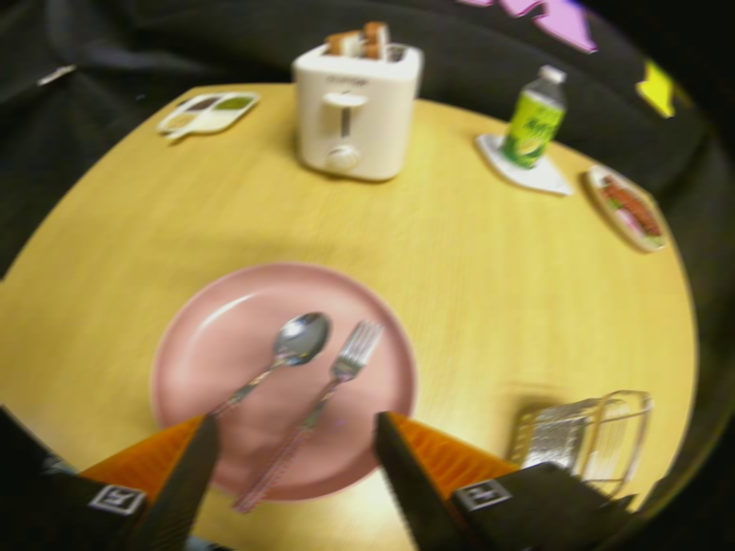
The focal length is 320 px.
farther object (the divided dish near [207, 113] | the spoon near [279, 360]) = The divided dish
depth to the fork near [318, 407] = 0.197 m
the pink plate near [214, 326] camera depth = 0.225 m
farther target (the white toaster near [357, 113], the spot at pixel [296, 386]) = The white toaster near [357, 113]
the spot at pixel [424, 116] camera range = 0.502 m
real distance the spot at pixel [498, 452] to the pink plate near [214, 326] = 0.255 m
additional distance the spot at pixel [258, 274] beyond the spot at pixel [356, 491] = 0.074 m
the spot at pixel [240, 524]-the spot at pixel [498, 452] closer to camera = The spot at pixel [240, 524]
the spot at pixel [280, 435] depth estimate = 0.185 m
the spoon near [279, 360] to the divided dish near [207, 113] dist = 0.506 m
